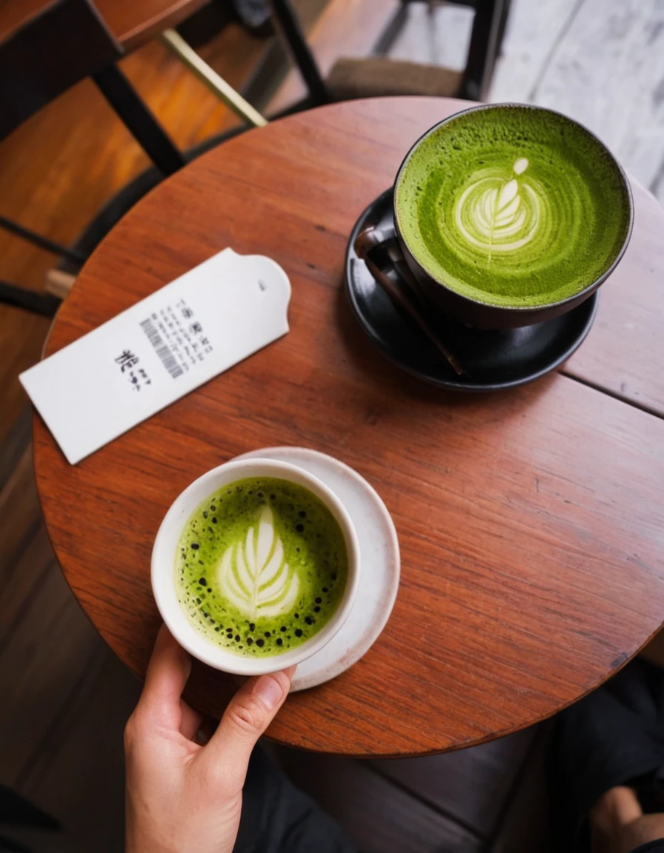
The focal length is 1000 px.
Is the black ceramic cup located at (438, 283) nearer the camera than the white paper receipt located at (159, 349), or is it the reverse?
black ceramic cup
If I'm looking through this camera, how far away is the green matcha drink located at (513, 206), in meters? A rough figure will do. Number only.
0.51
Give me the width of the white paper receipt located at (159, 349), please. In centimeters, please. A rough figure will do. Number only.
6
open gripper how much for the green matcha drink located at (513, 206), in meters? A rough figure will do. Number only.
0.12
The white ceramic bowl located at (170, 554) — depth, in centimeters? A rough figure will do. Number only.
48
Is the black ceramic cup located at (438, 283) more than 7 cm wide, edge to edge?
Yep
